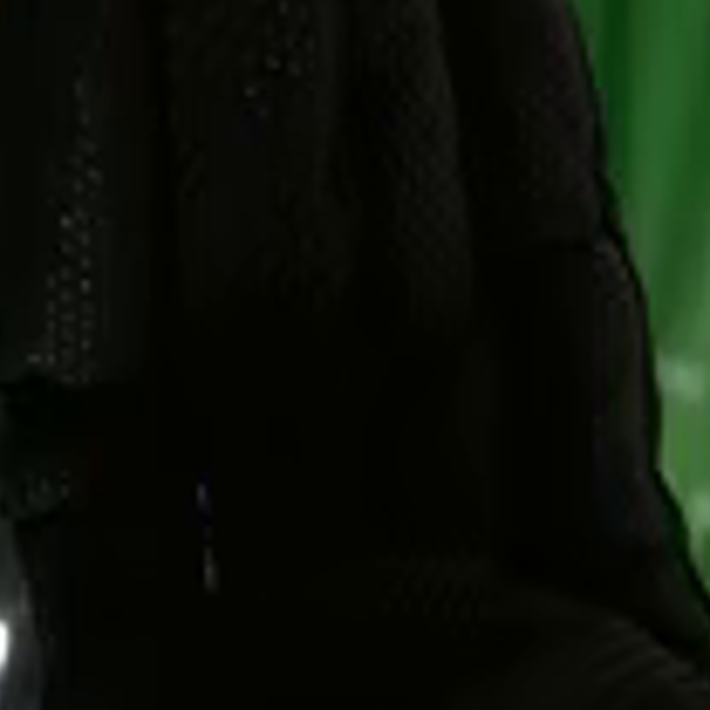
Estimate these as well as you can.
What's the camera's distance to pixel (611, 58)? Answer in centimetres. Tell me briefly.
The range from the camera to pixel (611, 58) is 135.7 centimetres.

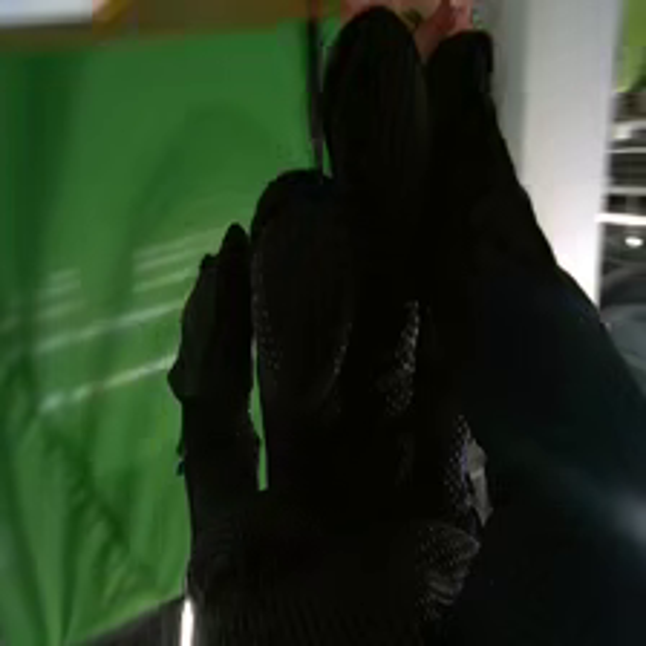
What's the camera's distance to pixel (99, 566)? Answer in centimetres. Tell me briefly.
The range from the camera to pixel (99, 566) is 121.9 centimetres.

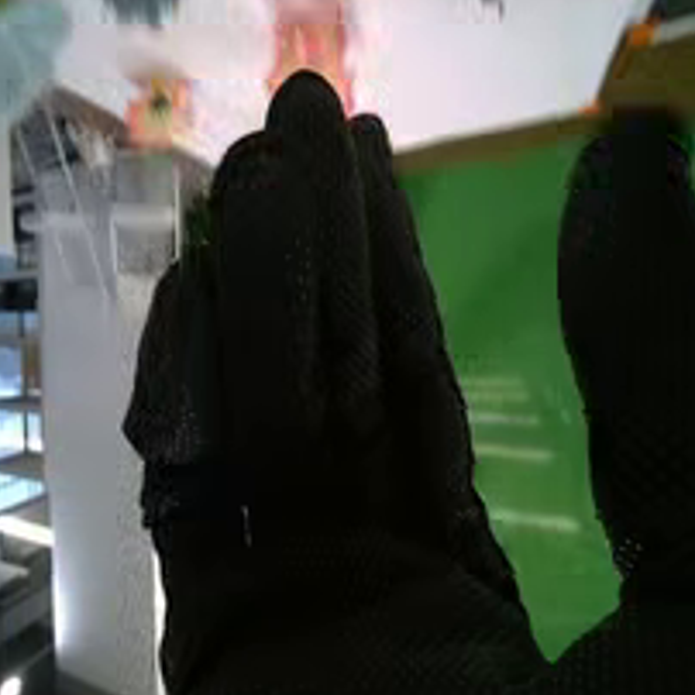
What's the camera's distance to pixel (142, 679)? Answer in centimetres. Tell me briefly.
The range from the camera to pixel (142, 679) is 275.6 centimetres.

